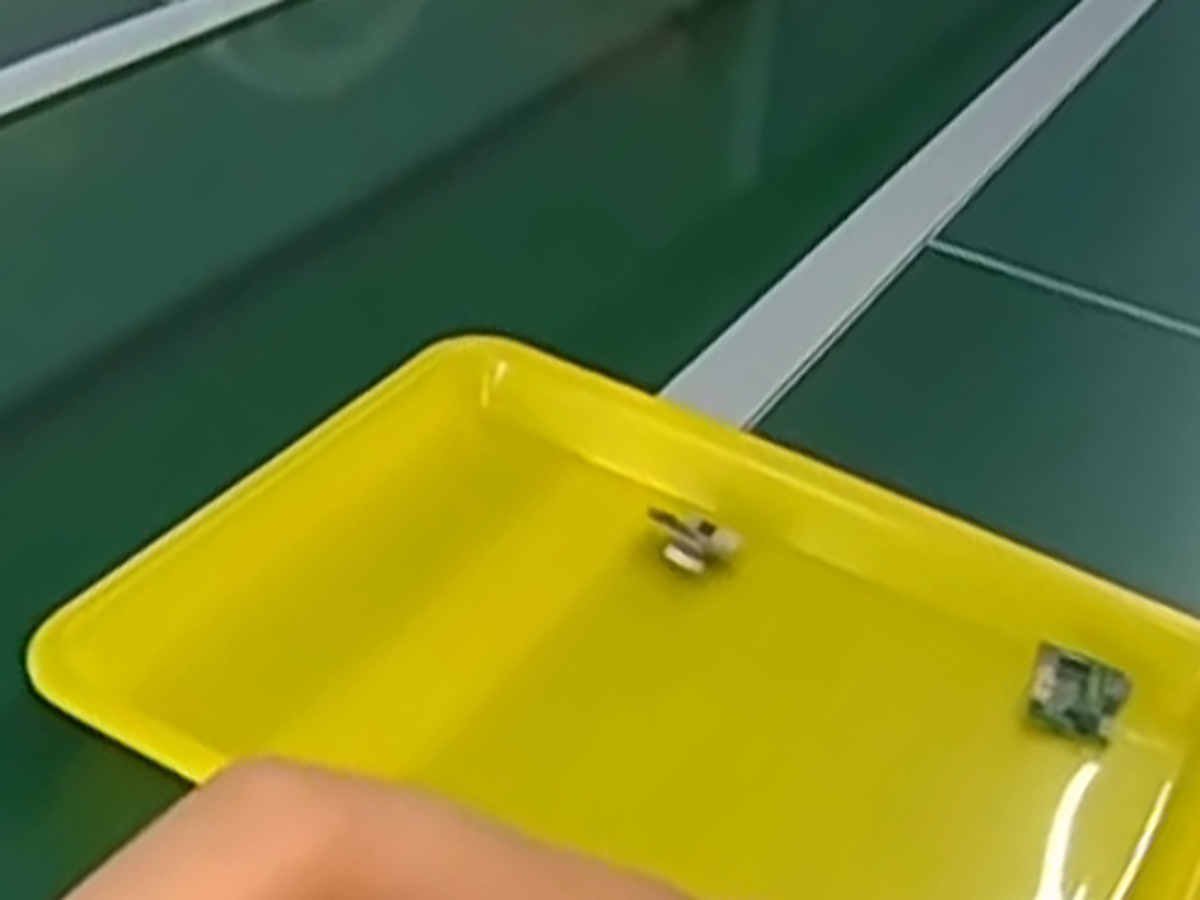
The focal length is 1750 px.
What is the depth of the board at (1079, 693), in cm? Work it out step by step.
Endpoints: (1032, 670), (1127, 702)
True span ~ 3.3 cm
Apparent span = sqrt((1127 - 1032)**2 + (702 - 670)**2) = 100 px
Depth = focal length * true span / apparent span = 1750 * 3.3 / 100 = 57.8 cm
